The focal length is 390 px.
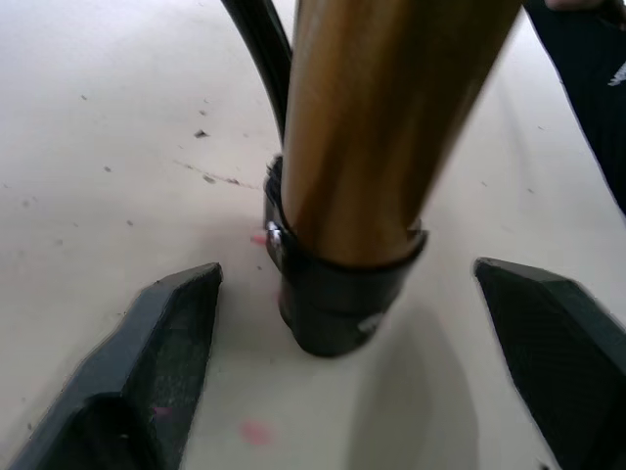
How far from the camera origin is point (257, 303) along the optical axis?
0.342 feet

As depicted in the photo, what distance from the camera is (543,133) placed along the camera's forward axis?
0.20m

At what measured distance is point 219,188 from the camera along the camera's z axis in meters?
0.13

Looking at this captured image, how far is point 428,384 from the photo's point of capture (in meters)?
0.10

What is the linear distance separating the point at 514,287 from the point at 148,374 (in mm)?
74

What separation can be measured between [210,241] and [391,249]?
6.1 cm

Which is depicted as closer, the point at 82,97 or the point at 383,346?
the point at 383,346

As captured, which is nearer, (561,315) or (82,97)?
(561,315)

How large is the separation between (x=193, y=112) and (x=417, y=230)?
115mm

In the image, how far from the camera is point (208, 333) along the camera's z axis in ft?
0.27

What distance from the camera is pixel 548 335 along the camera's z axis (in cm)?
7.2

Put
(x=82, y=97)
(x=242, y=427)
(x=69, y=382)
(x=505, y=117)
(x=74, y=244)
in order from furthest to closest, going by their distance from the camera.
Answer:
(x=505, y=117) > (x=82, y=97) > (x=74, y=244) > (x=242, y=427) > (x=69, y=382)

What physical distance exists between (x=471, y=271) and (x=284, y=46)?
82mm

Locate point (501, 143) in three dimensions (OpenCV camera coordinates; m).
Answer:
(0.090, -0.044, 0.183)

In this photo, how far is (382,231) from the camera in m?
0.07

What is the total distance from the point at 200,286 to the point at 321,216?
0.103ft

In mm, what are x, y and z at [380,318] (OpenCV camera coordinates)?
(16, 20, 93)

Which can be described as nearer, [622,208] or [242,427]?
[242,427]

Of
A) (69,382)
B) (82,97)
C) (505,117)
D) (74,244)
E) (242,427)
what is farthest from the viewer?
(505,117)

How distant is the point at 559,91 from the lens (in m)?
0.24

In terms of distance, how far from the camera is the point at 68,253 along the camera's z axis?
0.11 m

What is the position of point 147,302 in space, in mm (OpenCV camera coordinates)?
(-31, 12, 71)

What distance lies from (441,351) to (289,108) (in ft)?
0.24
